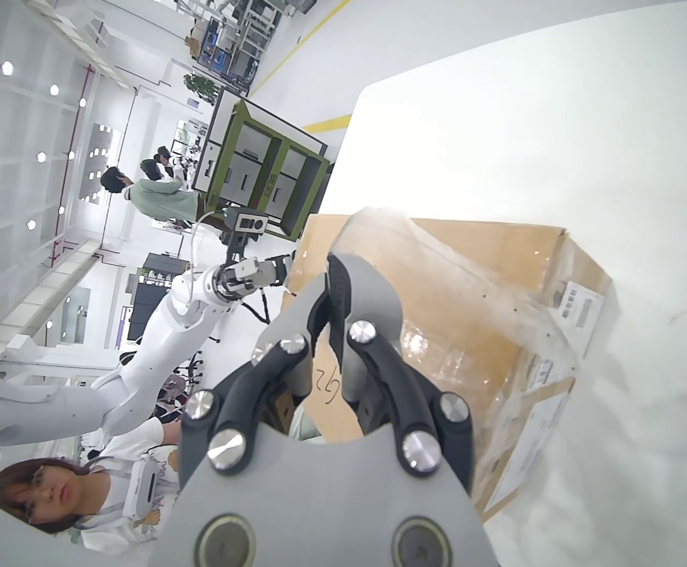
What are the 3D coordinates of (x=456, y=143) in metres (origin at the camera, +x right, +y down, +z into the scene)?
(0.191, -0.207, 0.382)

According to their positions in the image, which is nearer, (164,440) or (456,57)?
(456,57)

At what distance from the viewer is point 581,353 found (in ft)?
0.701

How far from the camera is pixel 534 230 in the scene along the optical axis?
144 millimetres

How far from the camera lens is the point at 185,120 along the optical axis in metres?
5.577

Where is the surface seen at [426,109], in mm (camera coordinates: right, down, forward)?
(168, -302, 442)

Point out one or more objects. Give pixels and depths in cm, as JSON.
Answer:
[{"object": "box", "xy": [510, 253], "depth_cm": 15.4}]

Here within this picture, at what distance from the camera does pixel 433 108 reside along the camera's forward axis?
0.429 meters

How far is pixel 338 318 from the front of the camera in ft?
0.345

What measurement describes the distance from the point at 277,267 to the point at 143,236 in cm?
676.1

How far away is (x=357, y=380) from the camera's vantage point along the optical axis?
84mm

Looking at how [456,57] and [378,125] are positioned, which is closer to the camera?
[456,57]

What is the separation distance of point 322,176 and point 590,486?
199.5 centimetres

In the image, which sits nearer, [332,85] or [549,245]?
[549,245]

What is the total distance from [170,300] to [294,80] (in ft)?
12.810

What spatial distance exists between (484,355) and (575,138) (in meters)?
0.284

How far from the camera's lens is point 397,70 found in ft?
5.365

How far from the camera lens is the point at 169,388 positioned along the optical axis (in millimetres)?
3445
